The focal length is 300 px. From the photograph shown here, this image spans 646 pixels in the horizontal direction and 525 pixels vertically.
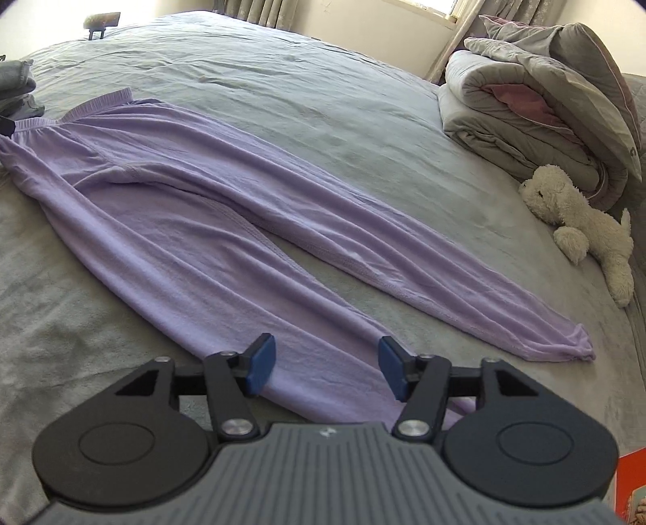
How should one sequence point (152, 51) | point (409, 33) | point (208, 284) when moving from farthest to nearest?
point (409, 33)
point (152, 51)
point (208, 284)

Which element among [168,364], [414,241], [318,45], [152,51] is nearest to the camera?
[168,364]

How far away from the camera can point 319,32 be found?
6.332ft

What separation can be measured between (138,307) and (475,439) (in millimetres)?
176

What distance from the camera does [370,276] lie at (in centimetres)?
23.0

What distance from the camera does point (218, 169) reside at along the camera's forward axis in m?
0.261

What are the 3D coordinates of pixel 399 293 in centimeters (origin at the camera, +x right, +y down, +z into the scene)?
(5.8, 1.9, 22.9)

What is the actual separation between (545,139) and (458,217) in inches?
17.23

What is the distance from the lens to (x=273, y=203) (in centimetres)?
25.3

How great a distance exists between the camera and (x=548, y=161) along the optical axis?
1.709 ft

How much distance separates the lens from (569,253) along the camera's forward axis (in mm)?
389

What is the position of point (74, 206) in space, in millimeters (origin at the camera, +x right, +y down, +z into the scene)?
(-202, -50, 175)

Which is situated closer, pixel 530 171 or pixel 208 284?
pixel 208 284

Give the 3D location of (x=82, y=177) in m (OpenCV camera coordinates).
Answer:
(-0.228, -0.086, 0.204)

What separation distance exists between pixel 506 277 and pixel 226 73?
59.6cm

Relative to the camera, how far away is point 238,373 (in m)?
0.086

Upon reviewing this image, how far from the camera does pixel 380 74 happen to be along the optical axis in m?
0.893

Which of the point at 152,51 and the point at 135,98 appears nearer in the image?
the point at 135,98

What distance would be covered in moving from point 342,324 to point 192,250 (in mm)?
113

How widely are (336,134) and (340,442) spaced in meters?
0.415

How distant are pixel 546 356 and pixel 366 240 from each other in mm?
221

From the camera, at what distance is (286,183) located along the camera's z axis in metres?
0.278

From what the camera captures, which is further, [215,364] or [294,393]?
[294,393]
